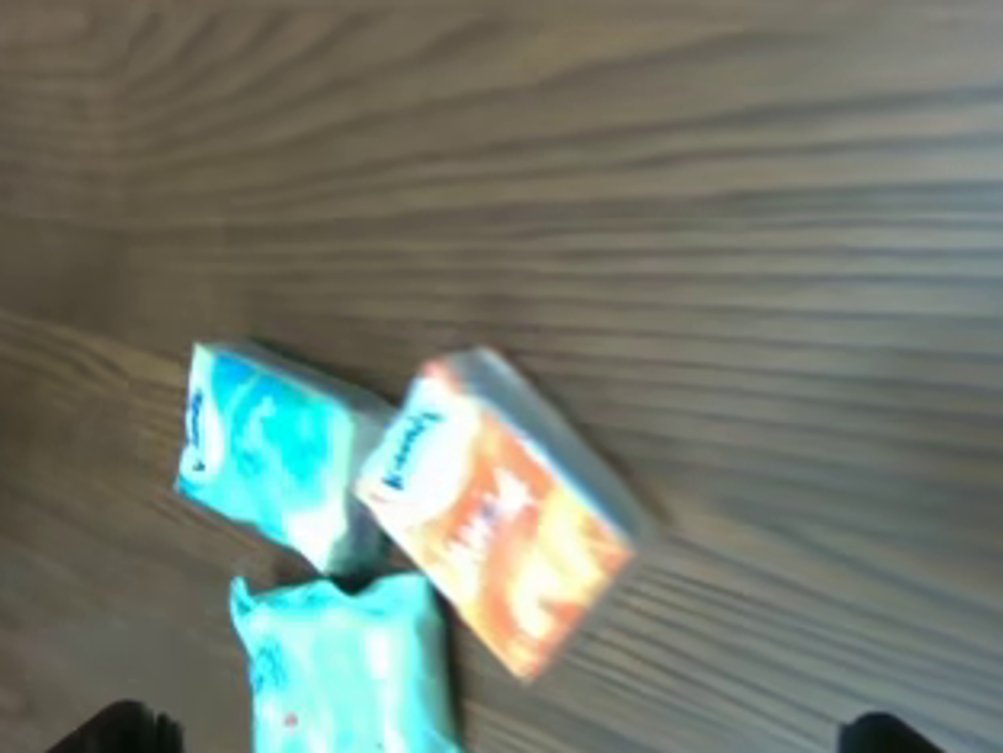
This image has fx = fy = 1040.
i need the depth for the orange packet
A rough figure will do.

Around 275 mm.

Teleop here, how wide is the orange packet so I can set the jaws? A rough figure will do.

Around 74 mm.

